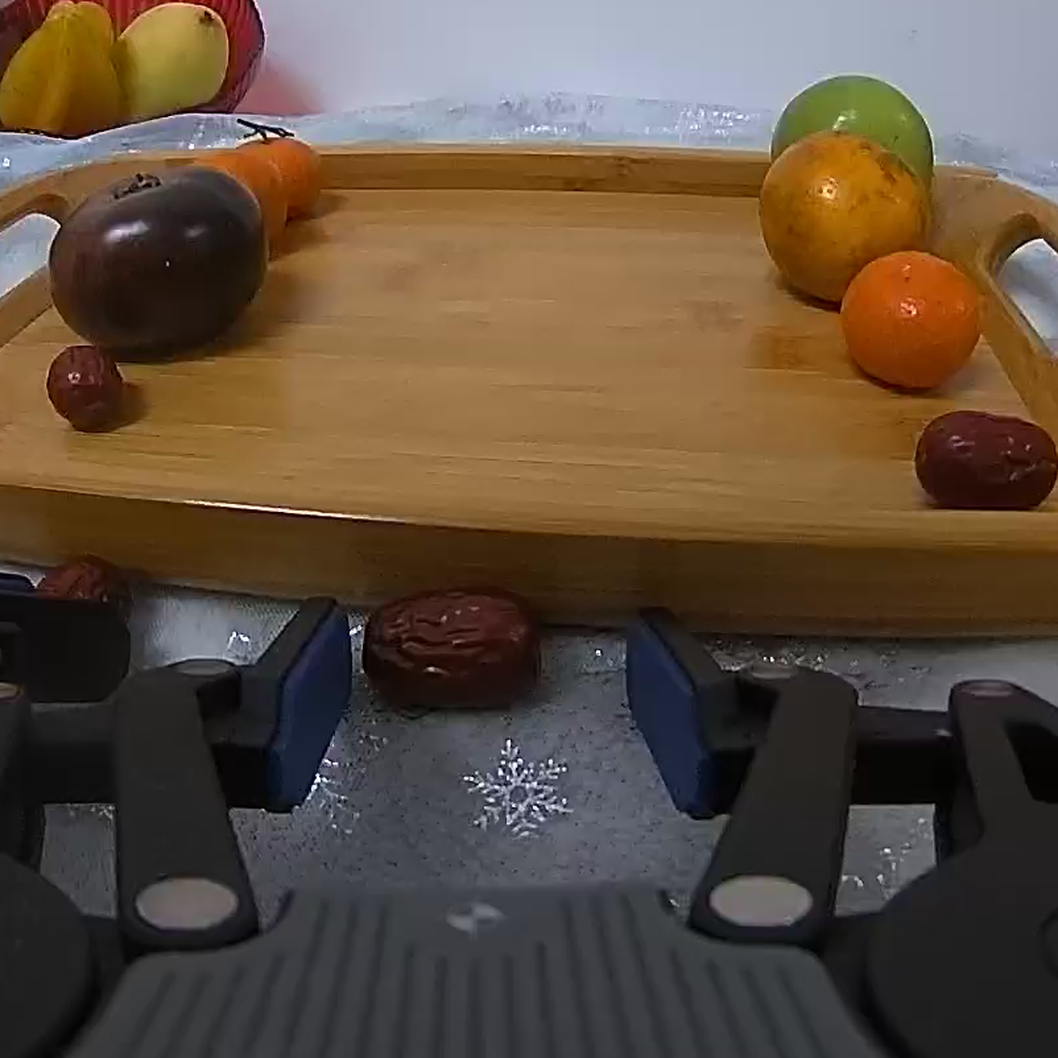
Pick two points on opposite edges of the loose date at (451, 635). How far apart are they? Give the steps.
Real span ≈ 2.0 cm
Endpoints: (451, 591), (451, 710)
Span in the image = 710 − 591 = 119 px
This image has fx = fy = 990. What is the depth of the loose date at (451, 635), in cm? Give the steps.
Depth = focal length × real span ÷ span in the image = 990 × 2.0 ÷ 119 = 16.6 cm
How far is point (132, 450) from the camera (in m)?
0.224
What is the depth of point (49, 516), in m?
0.184
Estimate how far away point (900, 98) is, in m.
0.301
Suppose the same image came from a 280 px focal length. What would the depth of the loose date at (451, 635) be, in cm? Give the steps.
Depth = focal length × real span ÷ span in the image = 280 × 2.0 ÷ 119 = 4.7 cm
